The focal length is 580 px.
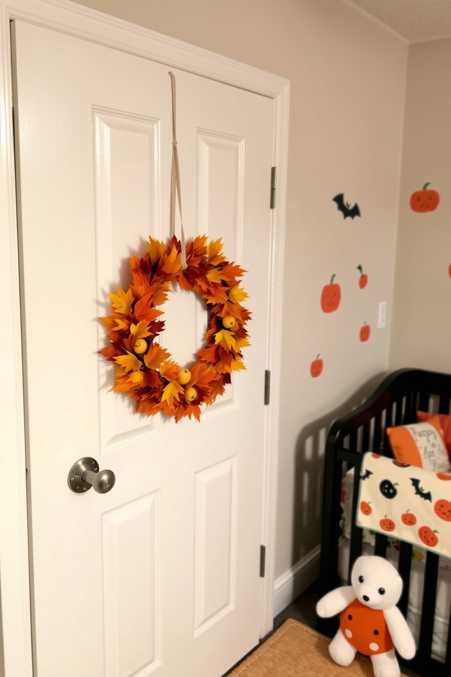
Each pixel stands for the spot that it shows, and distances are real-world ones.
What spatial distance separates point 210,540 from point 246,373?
0.54m

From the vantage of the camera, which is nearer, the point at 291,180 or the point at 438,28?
the point at 291,180

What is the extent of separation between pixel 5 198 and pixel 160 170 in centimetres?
44

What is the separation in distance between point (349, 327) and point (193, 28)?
1395 mm

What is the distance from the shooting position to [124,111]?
138cm

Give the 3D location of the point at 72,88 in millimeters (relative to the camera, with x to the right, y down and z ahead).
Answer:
(-332, -543, 1271)

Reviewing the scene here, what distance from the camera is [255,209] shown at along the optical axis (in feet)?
5.99

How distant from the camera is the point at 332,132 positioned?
2229 mm

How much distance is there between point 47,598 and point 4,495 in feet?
0.99

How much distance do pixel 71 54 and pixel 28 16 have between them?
0.12 meters

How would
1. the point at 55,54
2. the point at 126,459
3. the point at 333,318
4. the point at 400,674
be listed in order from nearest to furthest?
the point at 55,54, the point at 126,459, the point at 400,674, the point at 333,318

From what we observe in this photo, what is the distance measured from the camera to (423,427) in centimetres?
240

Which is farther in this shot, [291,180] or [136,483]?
[291,180]

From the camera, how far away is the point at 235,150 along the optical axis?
172 cm

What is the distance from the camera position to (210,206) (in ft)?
5.45

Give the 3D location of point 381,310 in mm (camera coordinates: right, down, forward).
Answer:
(741, -133, 2775)

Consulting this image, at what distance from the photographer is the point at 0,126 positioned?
116cm

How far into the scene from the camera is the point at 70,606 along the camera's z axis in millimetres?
1435

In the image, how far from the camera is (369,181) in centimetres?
253

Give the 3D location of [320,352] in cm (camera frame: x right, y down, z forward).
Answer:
(39, 6, 238)

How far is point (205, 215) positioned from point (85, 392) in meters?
0.61

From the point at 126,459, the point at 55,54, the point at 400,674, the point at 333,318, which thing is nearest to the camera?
the point at 55,54

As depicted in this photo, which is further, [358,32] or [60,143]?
[358,32]
